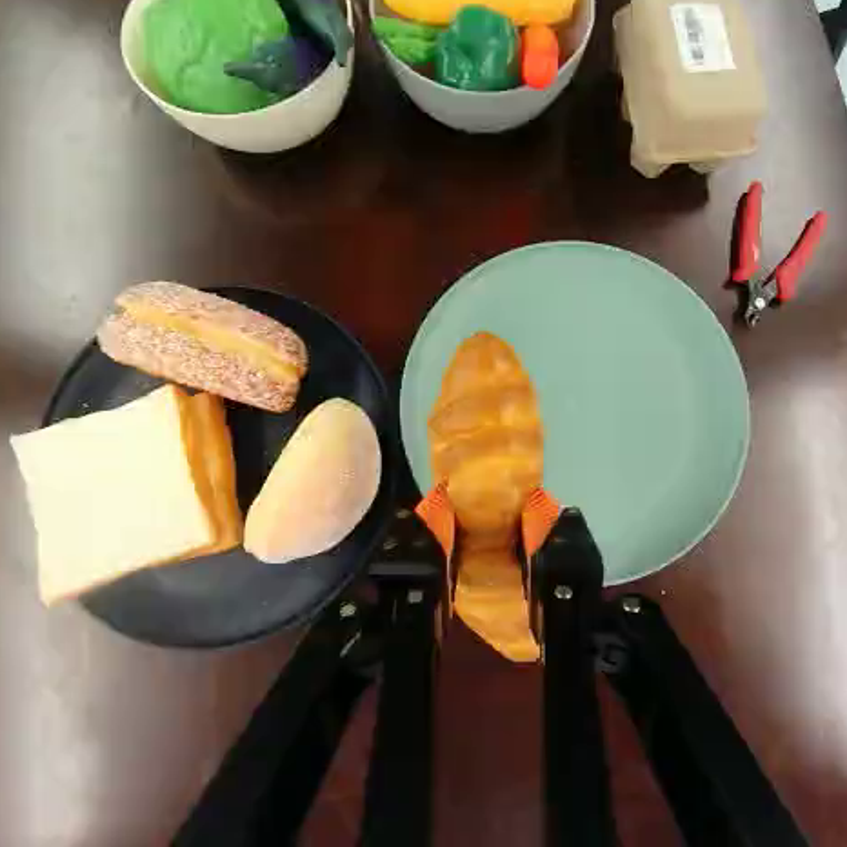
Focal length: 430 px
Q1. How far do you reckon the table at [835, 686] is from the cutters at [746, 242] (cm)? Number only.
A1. 35

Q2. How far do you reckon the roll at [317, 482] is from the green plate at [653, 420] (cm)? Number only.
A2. 24

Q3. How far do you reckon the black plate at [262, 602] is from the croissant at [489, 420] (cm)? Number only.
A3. 24

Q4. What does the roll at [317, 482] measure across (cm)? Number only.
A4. 6

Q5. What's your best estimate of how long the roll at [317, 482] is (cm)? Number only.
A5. 11

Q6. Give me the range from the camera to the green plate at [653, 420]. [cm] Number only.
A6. 33

